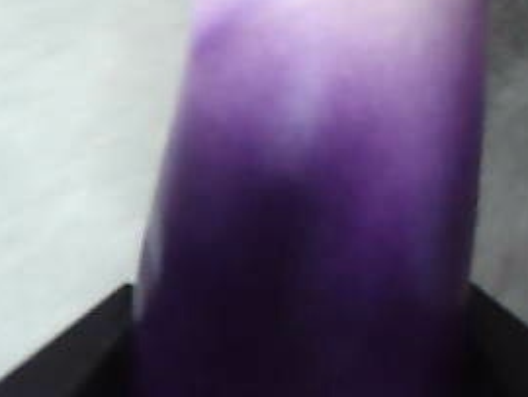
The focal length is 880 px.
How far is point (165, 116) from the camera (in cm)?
15.8
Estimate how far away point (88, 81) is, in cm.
16.1
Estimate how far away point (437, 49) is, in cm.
8.8
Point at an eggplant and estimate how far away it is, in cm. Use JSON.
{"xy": [323, 218], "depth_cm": 8.4}
